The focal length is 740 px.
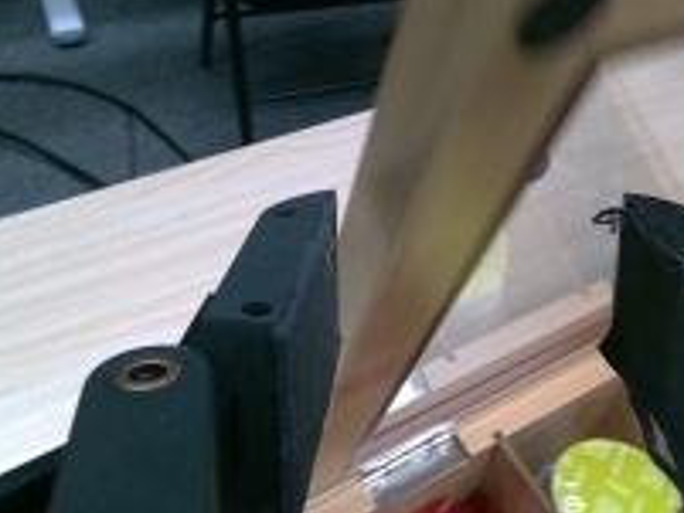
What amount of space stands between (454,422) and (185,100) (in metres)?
1.352

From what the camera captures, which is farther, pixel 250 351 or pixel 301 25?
pixel 301 25

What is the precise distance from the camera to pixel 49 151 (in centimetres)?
139.3

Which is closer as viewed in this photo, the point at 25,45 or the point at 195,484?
the point at 195,484

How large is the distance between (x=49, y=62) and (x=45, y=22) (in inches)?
6.36

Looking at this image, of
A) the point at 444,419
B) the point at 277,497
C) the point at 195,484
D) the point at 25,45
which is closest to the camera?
the point at 195,484

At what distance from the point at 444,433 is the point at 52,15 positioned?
1.630 metres

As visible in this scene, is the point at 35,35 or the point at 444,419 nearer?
the point at 444,419

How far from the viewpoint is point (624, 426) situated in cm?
30.1

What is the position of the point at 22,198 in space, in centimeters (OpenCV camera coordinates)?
(-54.2, -10.1, 132.0)

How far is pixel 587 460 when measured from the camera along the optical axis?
267 millimetres

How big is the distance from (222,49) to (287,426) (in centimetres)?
166.6

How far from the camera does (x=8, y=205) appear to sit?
130.6 centimetres

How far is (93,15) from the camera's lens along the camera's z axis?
5.605ft

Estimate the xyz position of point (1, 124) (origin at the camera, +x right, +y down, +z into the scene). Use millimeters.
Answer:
(-633, -251, 1443)

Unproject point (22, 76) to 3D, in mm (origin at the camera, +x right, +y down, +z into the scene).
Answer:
(-641, -367, 1546)

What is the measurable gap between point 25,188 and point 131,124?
0.773 ft

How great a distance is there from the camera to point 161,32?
5.499 feet

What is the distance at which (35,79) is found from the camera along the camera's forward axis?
60.48 inches

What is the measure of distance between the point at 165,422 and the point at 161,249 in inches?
14.55

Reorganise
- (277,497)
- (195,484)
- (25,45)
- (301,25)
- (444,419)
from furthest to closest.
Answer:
(301,25) → (25,45) → (444,419) → (277,497) → (195,484)

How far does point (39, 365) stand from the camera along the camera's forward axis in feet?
1.223

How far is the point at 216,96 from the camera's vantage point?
1531mm
